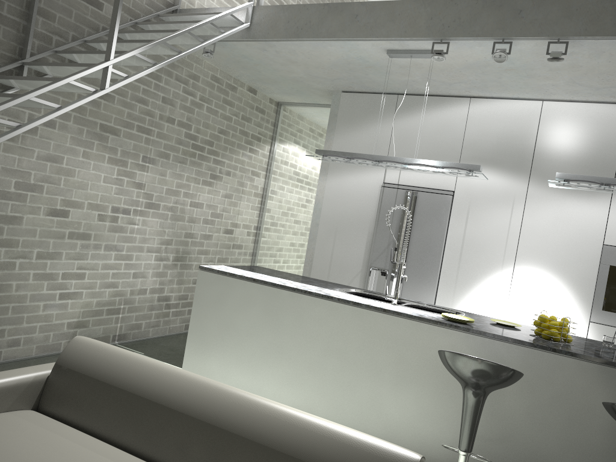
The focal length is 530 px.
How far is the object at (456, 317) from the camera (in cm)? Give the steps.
Edge pixels: (441, 315), (473, 319)
Physical size ≈ 22.0 cm
Size in pixels = √((473 − 441)² + (319 − 315)²) = 32 px
Distance from the camera = focal length × physical size ÷ size in pixels = 530 × 22.0 ÷ 32 = 364.4 cm
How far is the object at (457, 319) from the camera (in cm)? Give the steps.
Edge pixels: (441, 316), (474, 321)
Physical size ≈ 22.3 cm
Size in pixels = √((474 − 441)² + (321 − 316)²) = 33 px
Distance from the camera = focal length × physical size ÷ size in pixels = 530 × 22.3 ÷ 33 = 358.2 cm
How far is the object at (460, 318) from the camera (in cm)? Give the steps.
Edge pixels: (441, 315), (474, 321)
Physical size ≈ 22.6 cm
Size in pixels = √((474 − 441)² + (321 − 315)²) = 34 px
Distance from the camera = focal length × physical size ÷ size in pixels = 530 × 22.6 ÷ 34 = 352.3 cm
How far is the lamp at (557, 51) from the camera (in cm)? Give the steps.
Edge pixels: (546, 50), (567, 50)
Physical size ≈ 14.6 cm
Size in pixels = 567 − 546 = 21 px
Distance from the camera = focal length × physical size ÷ size in pixels = 530 × 14.6 ÷ 21 = 368.5 cm
